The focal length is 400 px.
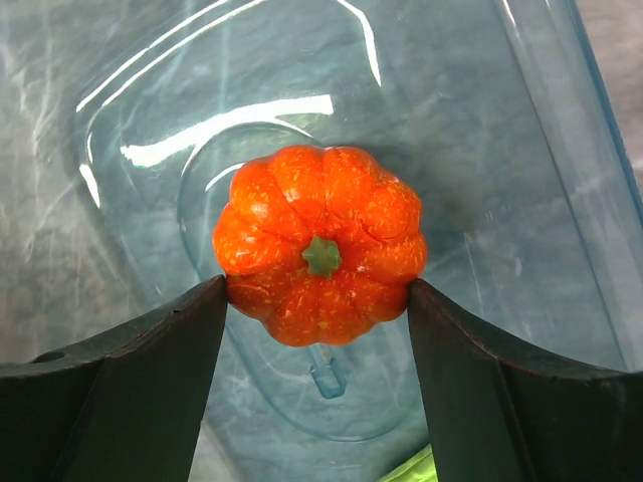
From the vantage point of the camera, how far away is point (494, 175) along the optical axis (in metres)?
0.174

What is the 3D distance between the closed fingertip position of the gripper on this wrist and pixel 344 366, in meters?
0.082

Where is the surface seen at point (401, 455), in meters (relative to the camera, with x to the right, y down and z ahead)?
(0.041, 0.122, 0.220)

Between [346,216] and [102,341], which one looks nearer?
[102,341]

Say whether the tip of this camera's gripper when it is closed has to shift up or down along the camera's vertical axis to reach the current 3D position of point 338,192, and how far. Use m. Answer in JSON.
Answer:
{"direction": "up", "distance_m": 0.034}

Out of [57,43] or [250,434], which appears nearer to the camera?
[57,43]

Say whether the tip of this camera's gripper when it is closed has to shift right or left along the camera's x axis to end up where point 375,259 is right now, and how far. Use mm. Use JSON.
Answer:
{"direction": "right", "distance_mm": 21}

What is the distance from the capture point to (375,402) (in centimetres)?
21.5

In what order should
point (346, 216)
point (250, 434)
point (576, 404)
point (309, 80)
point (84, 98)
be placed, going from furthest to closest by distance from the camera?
point (250, 434) → point (84, 98) → point (309, 80) → point (346, 216) → point (576, 404)

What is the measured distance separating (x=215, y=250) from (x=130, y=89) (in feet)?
0.374

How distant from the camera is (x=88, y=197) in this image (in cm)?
21.8

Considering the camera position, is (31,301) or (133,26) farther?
(31,301)

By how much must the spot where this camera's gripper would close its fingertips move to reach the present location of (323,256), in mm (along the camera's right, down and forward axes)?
(3, -12, -10)

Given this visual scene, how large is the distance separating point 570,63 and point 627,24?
0.022 m

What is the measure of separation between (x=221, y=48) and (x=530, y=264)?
0.175 meters

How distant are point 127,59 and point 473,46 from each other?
16.3cm

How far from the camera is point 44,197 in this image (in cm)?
22.4

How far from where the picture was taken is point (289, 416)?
0.751 ft

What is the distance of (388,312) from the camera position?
14.0cm

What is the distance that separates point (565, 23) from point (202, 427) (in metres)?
0.281

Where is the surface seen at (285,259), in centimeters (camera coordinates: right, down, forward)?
(-1.5, 0.7, 13.5)

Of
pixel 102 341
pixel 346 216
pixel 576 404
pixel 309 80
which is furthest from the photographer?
pixel 309 80

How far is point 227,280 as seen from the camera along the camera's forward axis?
0.467ft

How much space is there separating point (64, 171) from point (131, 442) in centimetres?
19.1

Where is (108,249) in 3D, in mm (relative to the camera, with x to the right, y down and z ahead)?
(-127, 6, 224)

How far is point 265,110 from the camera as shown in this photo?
186 millimetres

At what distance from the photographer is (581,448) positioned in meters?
0.050
